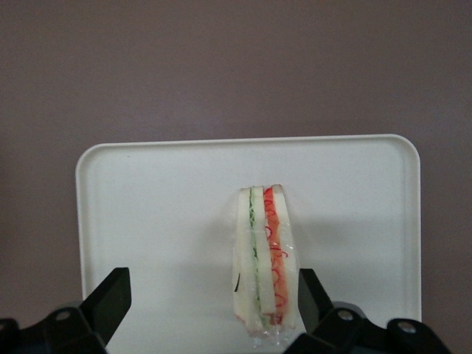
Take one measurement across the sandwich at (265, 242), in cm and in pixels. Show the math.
Physical size ≈ 14.4 cm
Opposite edges: (265, 187), (265, 334)
Apparent size = 334 − 187 = 147 px
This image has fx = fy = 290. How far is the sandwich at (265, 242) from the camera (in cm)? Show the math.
Depth = focal length × physical size / apparent size = 290 × 14.4 / 147 = 28.4 cm
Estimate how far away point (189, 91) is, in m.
0.321
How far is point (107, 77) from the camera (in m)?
0.320
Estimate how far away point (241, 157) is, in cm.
32.1
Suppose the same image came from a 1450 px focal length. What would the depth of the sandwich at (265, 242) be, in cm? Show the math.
Depth = focal length × physical size / apparent size = 1450 × 14.4 / 147 = 142.0 cm
